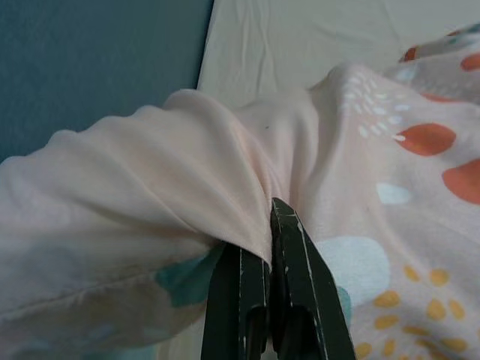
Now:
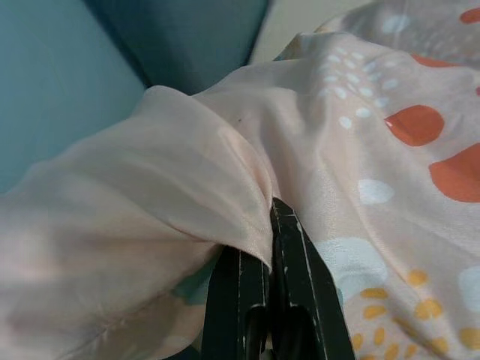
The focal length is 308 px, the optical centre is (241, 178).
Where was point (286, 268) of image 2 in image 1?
on the gripper
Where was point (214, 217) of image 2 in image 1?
moved
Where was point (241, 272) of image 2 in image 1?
on the gripper
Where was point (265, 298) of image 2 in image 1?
on the gripper
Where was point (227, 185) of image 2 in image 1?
moved
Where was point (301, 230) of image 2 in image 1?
on the gripper
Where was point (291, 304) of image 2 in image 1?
on the gripper
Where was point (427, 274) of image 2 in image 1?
moved
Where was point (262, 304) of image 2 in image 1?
on the gripper
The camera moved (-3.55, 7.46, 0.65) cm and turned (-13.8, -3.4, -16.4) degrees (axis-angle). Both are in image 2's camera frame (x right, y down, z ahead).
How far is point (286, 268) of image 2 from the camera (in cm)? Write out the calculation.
In image 1: it moves with the camera, so can't triangulate
Depth ≈ 7.3 cm
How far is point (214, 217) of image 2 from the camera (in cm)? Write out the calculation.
In image 1: it moved, so can't triangulate
Depth ≈ 8.3 cm
